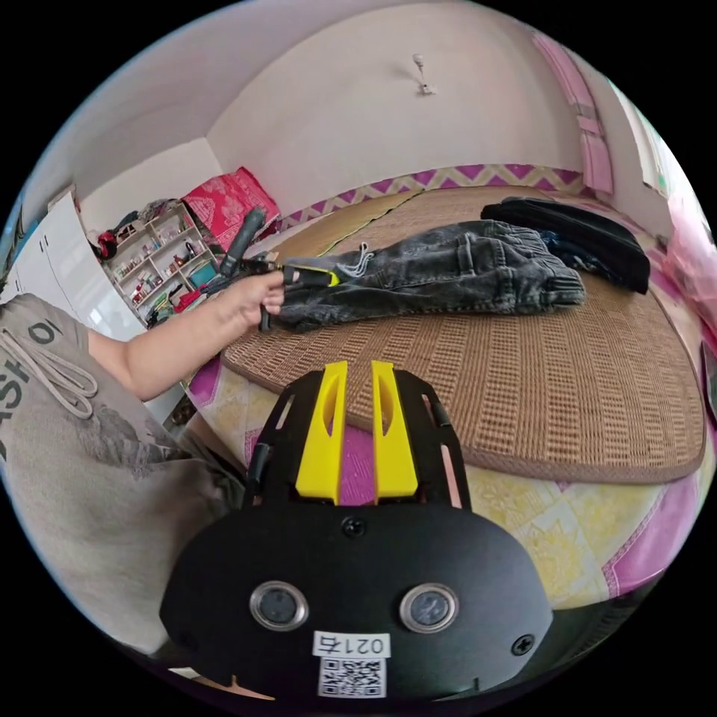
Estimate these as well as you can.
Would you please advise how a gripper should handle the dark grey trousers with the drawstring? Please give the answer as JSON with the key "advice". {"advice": "Grip the fabric firmly at the waistband or a leg hem, lift slowly, and keep the loose drawstring from catching in the jaws."}
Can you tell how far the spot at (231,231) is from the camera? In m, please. 2.23 m
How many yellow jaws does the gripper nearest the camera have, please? Two yellow jaws
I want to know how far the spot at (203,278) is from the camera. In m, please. 2.41 m
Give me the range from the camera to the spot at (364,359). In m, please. 0.36 m
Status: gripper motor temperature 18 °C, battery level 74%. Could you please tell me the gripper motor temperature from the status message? The gripper motor temperature is 18 °C.
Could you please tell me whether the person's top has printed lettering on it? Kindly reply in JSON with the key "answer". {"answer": "yes"}
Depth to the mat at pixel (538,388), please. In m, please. 0.22 m
